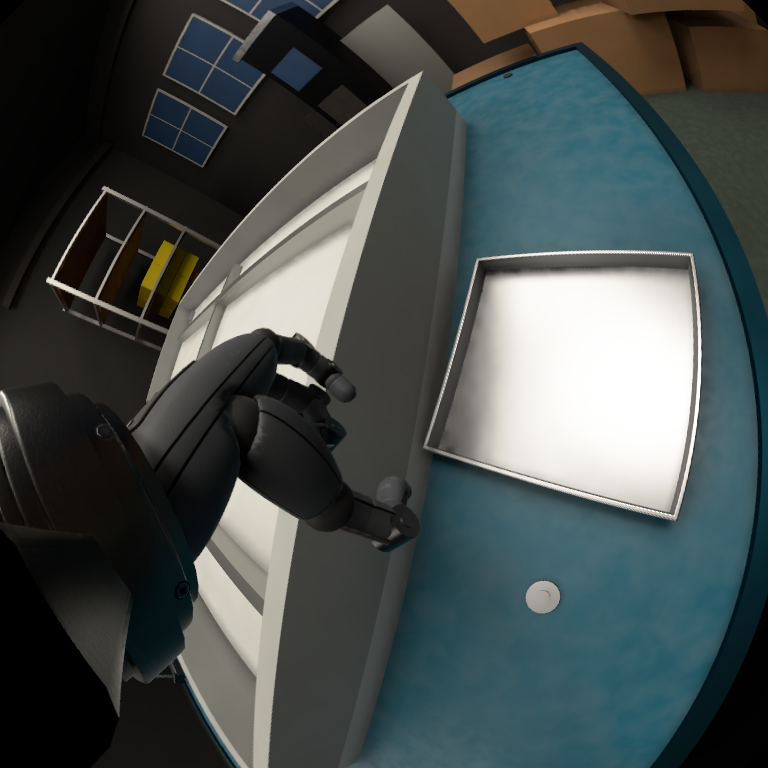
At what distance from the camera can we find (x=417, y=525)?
0.108 meters

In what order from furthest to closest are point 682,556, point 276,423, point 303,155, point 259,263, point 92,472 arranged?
point 303,155 > point 259,263 > point 682,556 > point 276,423 > point 92,472

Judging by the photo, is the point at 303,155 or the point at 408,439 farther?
the point at 303,155

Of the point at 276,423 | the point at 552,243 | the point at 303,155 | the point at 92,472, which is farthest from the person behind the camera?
the point at 303,155

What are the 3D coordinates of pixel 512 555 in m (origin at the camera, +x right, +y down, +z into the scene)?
(0.131, 0.175, 0.273)

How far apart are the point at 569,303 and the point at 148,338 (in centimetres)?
535.8

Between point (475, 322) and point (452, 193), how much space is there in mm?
255

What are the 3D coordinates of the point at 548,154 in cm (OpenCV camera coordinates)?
(27.8, -38.7, 38.5)

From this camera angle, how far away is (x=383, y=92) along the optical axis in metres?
2.068

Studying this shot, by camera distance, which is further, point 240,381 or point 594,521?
point 594,521

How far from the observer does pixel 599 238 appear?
0.987 ft

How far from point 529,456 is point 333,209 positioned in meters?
0.609

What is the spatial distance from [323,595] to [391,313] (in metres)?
0.297

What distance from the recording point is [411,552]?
34.7cm

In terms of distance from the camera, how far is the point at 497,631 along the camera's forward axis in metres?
0.246

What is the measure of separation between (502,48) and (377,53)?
1.273 metres

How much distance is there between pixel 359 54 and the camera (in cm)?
182.2

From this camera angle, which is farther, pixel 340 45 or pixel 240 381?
pixel 340 45

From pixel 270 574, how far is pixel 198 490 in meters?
0.255

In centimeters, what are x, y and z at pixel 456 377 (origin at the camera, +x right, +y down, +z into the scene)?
(8.8, -0.8, 37.8)

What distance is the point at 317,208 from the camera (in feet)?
2.790

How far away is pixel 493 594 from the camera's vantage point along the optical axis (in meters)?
0.268

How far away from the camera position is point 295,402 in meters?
0.141
